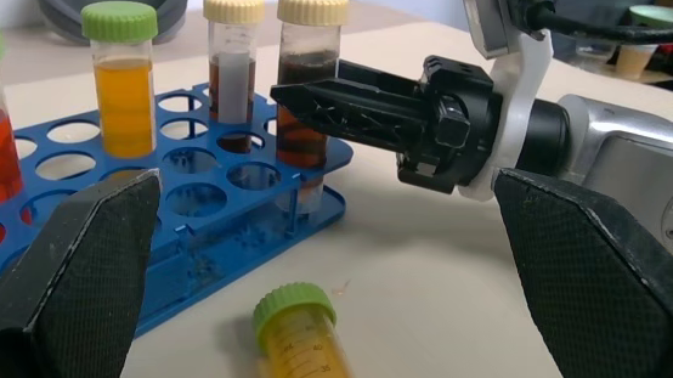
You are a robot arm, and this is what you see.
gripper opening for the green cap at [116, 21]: 3.3 cm
